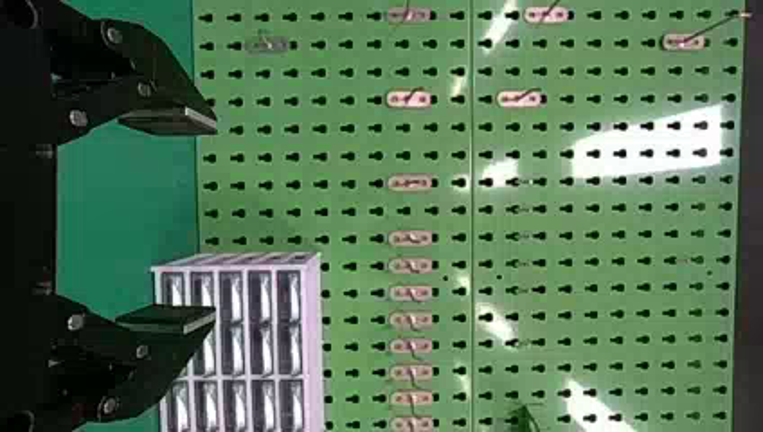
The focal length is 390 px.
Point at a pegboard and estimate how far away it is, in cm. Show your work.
Location: (576, 209)
Edges: (200, 216), (735, 216)
Span in pixels = 735 - 200 = 535 px
Physical span: about 98.6 cm
Distance = focal length * physical span / span in pixels = 390 * 98.6 / 535 = 71.9 cm
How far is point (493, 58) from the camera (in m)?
0.70
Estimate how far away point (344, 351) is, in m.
0.72
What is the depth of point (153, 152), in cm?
56.3
